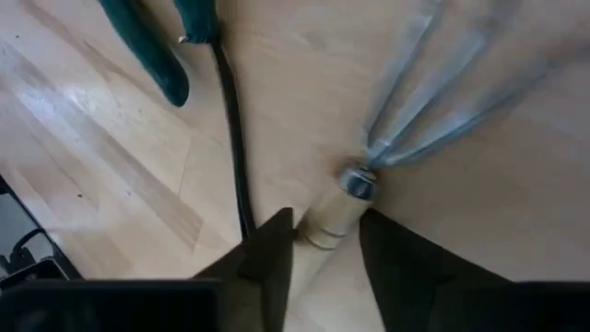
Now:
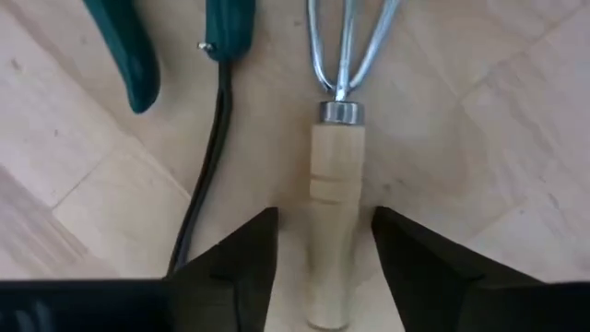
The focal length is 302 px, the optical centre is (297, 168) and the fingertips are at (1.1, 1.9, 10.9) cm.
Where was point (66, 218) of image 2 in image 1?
[185, 199]
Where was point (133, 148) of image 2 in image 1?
[198, 136]
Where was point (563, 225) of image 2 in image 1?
out of view
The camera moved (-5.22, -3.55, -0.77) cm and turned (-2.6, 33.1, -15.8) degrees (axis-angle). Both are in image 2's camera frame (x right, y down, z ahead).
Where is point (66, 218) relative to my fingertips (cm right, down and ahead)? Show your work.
Match in image 1: (185, 199)
Lens distortion: small
Without the rotation = (185, 199) rotated by (2.6, -33.1, 15.8) degrees = (-113, 115)
Disparity in x = -113 − 66 = -179 px
Pixels from centre = -113 − 297 = -410 px
Depth = (focal length × move right − pixels from centre × move ahead) / disparity = (302 × (-5.22) − (-410) × (-0.77)) / (-179) = (-1576.44 − 315.7) / (-179) = -1892.14 / (-179) = 10.6 cm
Right of the camera = (x − centre x) × depth / focal length = (66 − 297) × 10.6 / 302 = -8.1 cm
Down from the camera = (y − centre y) × depth / focal length = (218 − 168) × 10.6 / 302 = 1.8 cm
Offset = (right, down, depth) − fingertips = (-8.1, 1.8, 10.6) − (1.1, 1.9, 10.9) = (-9.2, -0.1, -0.3) cm
Between the fingers? no
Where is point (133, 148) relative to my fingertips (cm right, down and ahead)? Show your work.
Match in image 1: (198, 136)
Lens distortion: small
Without the rotation = (198, 136) rotated by (2.6, -33.1, 15.8) degrees = (-53, 31)
Disparity in x = -53 − 133 = -186 px
Pixels from centre = -53 − 297 = -350 px
Depth = (focal length × move right − pixels from centre × move ahead) / disparity = (302 × (-5.22) − (-350) × (-0.77)) / (-186) = (-1576.44 − 269.5) / (-186) = -1845.94 / (-186) = 9.9 cm
Right of the camera = (x − centre x) × depth / focal length = (133 − 297) × 9.9 / 302 = -5.4 cm
Down from the camera = (y − centre y) × depth / focal length = (148 − 168) × 9.9 / 302 = -0.7 cm
Offset = (right, down, depth) − fingertips = (-5.4, -0.7, 9.9) − (1.1, 1.9, 10.9) = (-6.5, -2.6, -1.0) cm
Between the fingers? no
